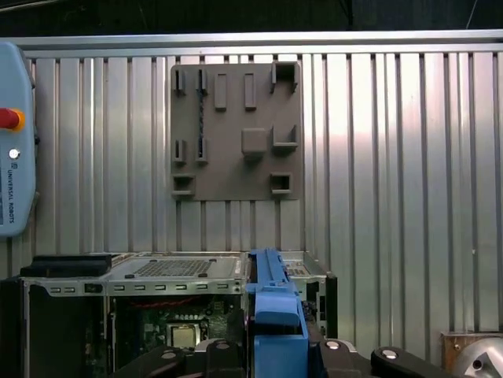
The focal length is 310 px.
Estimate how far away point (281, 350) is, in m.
0.121
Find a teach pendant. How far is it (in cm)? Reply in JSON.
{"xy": [12, 142], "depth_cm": 45.6}
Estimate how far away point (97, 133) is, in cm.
49.8
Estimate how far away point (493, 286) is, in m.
0.493
